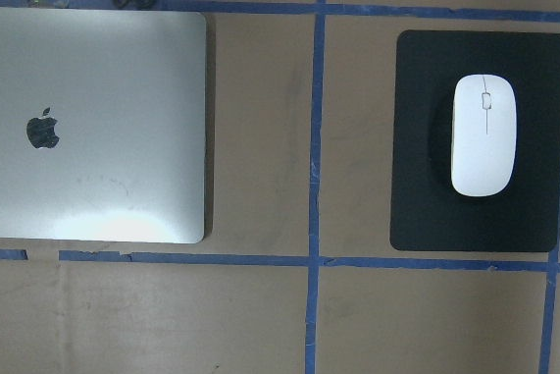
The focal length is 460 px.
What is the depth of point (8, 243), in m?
0.448
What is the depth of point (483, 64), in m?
0.430
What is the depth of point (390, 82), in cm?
43.2
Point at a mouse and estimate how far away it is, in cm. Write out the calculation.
Position in the image: (483, 134)
Opposite edges: (483, 75), (483, 196)
Size in pixels = 196 - 75 = 121 px
True size: about 11.1 cm
Distance from the camera = focal length * true size / size in pixels = 460 * 11.1 / 121 = 42.2 cm
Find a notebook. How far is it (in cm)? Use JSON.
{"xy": [110, 177], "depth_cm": 43.2}
